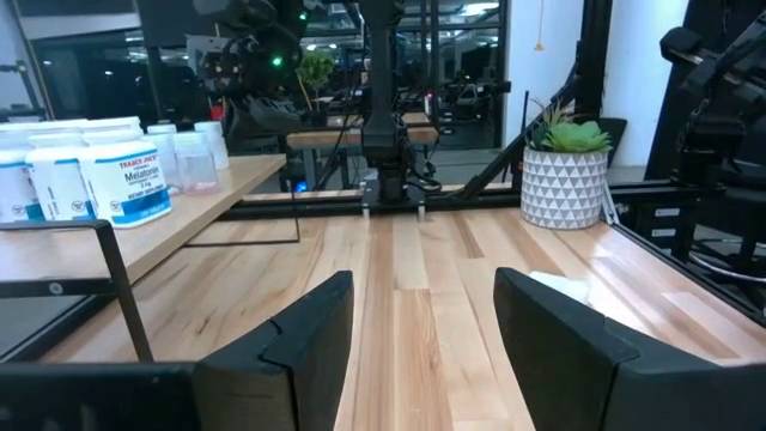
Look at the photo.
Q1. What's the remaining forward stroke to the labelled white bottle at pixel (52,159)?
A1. Approx. 18.7 centimeters.

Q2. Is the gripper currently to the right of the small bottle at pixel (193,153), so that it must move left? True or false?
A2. True.

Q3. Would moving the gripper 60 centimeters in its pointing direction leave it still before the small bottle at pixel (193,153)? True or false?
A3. False.

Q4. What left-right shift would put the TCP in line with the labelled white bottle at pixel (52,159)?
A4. 26.1 centimeters left.

